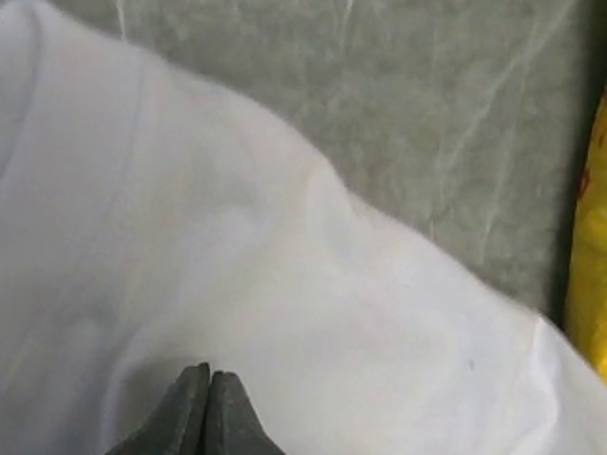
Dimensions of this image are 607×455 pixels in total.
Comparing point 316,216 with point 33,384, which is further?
point 316,216

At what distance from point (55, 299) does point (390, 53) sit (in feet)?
0.35

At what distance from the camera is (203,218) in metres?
0.15

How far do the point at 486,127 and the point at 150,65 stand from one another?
11.2 centimetres

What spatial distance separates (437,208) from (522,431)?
70 mm

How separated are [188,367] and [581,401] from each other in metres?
0.12

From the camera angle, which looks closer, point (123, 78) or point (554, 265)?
point (123, 78)

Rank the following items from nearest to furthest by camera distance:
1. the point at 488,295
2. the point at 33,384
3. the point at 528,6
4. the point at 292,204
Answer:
the point at 33,384, the point at 292,204, the point at 488,295, the point at 528,6

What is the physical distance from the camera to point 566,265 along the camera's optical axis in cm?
25.0

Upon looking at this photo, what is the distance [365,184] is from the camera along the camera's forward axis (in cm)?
18.6

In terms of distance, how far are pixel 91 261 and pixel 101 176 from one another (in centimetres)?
1.6

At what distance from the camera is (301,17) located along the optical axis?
17.1 cm

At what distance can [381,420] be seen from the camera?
185 mm

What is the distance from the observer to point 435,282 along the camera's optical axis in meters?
0.20

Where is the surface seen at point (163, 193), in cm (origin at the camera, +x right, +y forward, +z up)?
(-2.7, 14.3, 0.7)

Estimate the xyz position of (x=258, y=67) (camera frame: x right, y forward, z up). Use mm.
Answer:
(-10, 163, 34)

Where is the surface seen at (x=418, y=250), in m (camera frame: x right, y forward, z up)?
(0.029, 0.192, -0.006)

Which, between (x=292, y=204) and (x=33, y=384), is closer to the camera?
(x=33, y=384)

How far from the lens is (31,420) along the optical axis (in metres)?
0.13

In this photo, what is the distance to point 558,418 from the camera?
0.707 ft

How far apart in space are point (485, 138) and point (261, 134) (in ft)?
0.28

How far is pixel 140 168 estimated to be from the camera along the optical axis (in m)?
0.14

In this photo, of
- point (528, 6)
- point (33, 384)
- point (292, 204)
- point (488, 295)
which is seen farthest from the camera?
point (528, 6)
